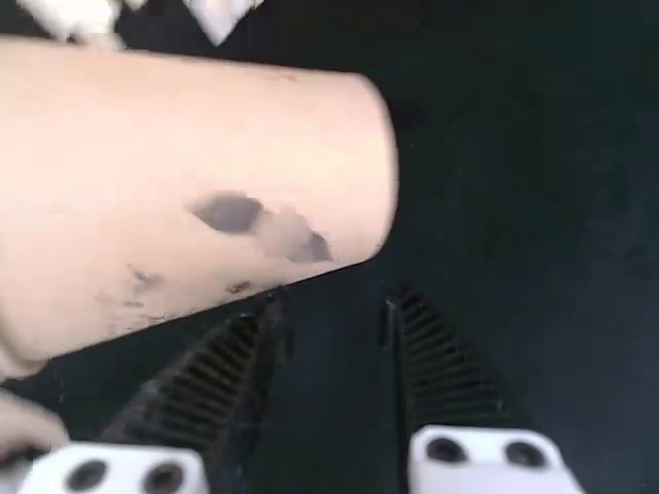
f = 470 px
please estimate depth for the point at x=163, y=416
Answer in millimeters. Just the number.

88

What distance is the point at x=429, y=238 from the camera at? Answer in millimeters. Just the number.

176

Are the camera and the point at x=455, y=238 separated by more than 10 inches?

nope

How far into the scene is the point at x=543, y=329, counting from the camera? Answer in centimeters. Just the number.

20.4

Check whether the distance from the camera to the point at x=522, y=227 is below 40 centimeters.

yep

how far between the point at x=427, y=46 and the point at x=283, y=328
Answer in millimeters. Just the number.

101

